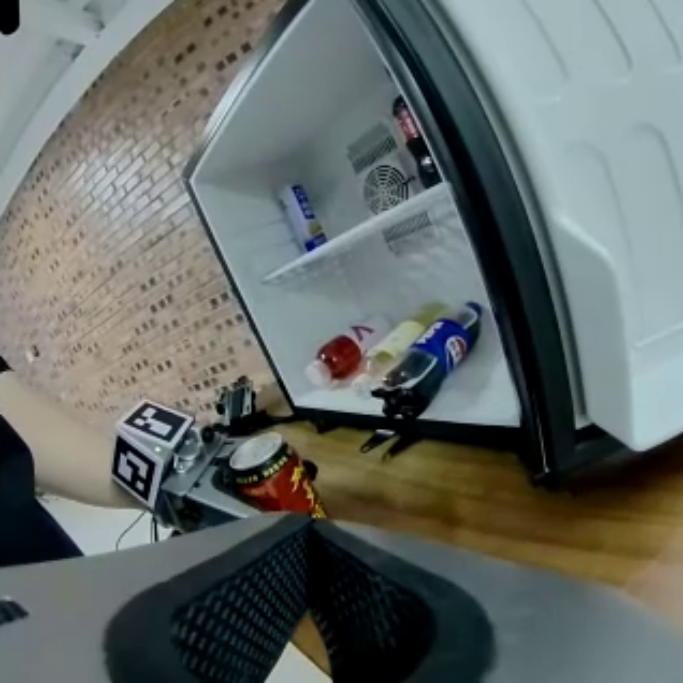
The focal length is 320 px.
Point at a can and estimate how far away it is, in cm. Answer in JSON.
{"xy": [265, 464], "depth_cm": 27.5}
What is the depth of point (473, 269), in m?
0.440
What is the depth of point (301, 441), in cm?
56.3
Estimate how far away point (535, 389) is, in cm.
20.8
